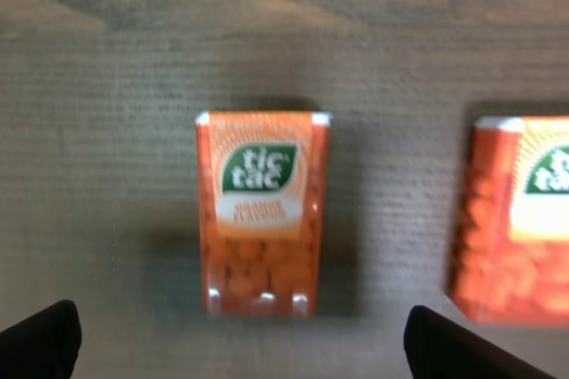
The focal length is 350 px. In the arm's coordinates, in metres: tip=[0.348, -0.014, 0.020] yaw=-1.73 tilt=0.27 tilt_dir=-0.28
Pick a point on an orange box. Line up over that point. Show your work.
Orange box: pixel (262, 148)
Going straight down, the gripper lands at: (237, 297)
Error right in the picture ≈ 0.008 m
Error up in the picture ≈ 0.048 m
Picture right, in the arm's axes = (cos(yaw), sin(yaw)) = (cos(-1.73), sin(-1.73)) = (-0.159, -0.987)
Picture up, in the arm's axes = (-sin(yaw), cos(yaw)) = (0.987, -0.159)
Move = error right × picture right + error up × picture up = 0.008 × (-0.159, -0.987) + 0.048 × (0.987, -0.159) = (0.046, -0.016) m
New position = tip + move = (0.348, -0.014) + (0.046, -0.016) = (0.394, -0.030) m
Distance to move = √(0.046² + (-0.016)²) = 0.049 m
Lined up before the move (within 0.02 m)? 0.049 ≥ 0.02, so no
